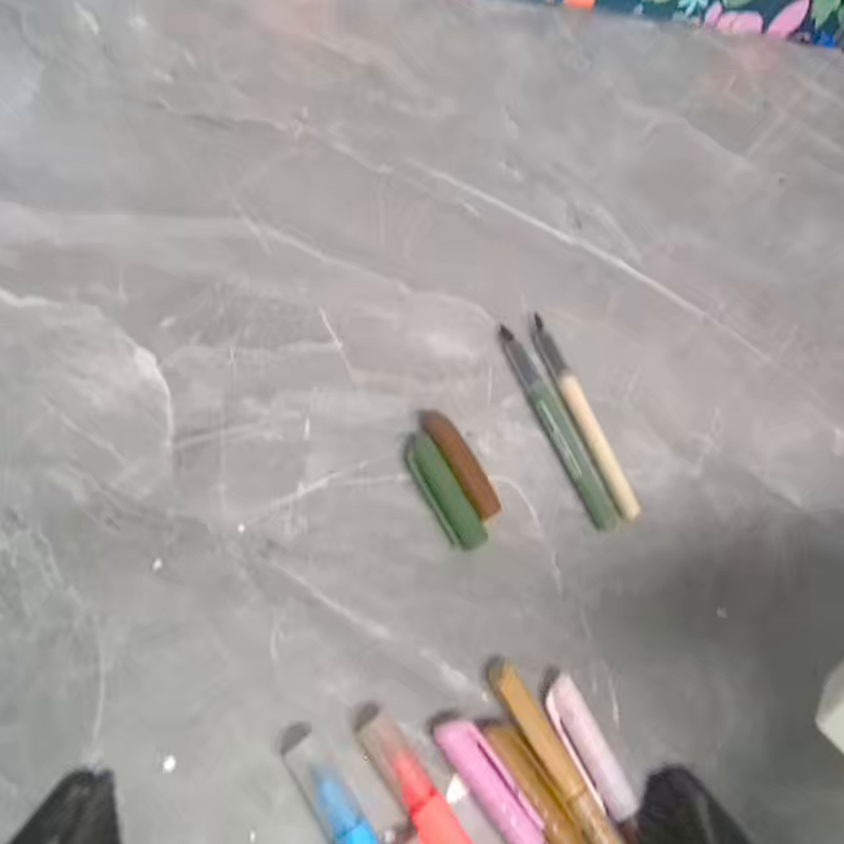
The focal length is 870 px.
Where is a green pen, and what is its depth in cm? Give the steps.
Location: (527, 371)
Opposite edges: (508, 328), (608, 527)
Size in pixels = sqrt((608 - 508)^2 + (527 - 328)^2) = 223 px
True size ≈ 11.8 cm
Distance = focal length * true size / size in pixels = 870 * 11.8 / 223 = 46.0 cm
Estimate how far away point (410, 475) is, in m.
0.437
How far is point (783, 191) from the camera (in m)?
0.702
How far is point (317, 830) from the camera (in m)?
0.337
